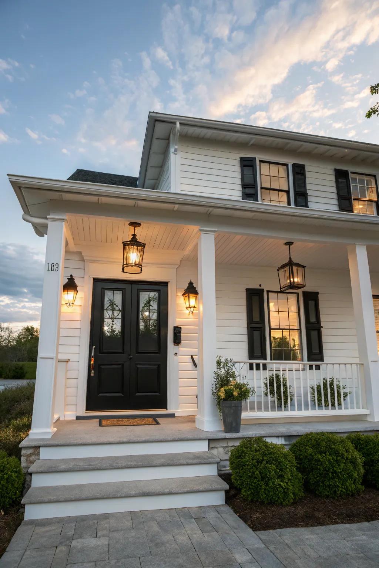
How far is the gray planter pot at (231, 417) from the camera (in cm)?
403.1
